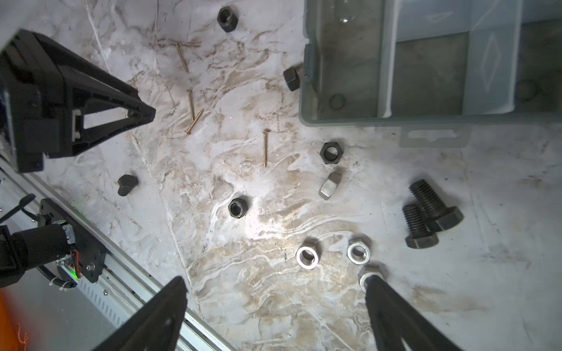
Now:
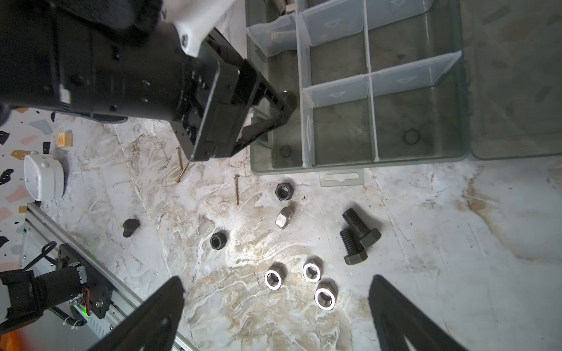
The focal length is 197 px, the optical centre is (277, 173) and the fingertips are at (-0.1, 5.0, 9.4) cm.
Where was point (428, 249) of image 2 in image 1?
[519, 237]
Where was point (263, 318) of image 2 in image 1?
[288, 298]
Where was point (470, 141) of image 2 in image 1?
out of view
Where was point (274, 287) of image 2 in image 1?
[308, 266]
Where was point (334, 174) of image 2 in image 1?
[422, 130]
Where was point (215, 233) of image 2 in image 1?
[234, 198]
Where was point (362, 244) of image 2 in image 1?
[440, 225]
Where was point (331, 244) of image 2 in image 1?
[386, 221]
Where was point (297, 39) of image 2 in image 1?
out of view
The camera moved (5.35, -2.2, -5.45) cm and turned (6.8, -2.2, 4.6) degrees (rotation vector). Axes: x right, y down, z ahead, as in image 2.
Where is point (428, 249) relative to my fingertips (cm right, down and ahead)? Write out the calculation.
Same point in image 1: (519, 237)
Lens distortion: small
With the camera's turn undone = (519, 237) rotated by (-6.8, 2.2, -4.6) degrees = (556, 246)
Shift in x = 556 - 428 = 128 px
Pixels from centre = 556 - 277 = 279 px
Depth = (focal length * move right - pixels from centre * move ahead) / shift = (197 * 5.35 - 279 * (-5.45)) / 128 = (1053.95 - (-1520.55)) / 128 = 2574.5 / 128 = 20.1 cm
Right of the camera: about 15.4 cm
Down from the camera: about 7.2 cm
From the fingertips = (right, down, depth) - fingertips = (15.4, 7.2, 20.1) - (-0.1, 5.0, 9.4) = (15.5, 2.2, 10.7) cm
If I closed now, would that point be between the fingertips? no
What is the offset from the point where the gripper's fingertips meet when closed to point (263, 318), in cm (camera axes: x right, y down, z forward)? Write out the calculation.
Same point in image 1: (288, 298)
Lens distortion: small
With the camera's turn undone = (288, 298) rotated by (-6.8, 2.2, -4.6) degrees = (309, 332)
Shift in x = 309 - 263 = 46 px
Pixels from centre = 309 - 277 = 32 px
Depth = (focal length * move right - pixels from centre * move ahead) / shift = (197 * 5.35 - 32 * (-5.45)) / 46 = (1053.95 - (-174.4)) / 46 = 1228.35 / 46 = 26.7 cm
Right of the camera: about -1.8 cm
Down from the camera: about 18.3 cm
From the fingertips = (right, down, depth) - fingertips = (-1.8, 18.3, 26.7) - (-0.1, 5.0, 9.4) = (-1.7, 13.3, 17.3) cm
If I closed now, would that point be between the fingertips? no
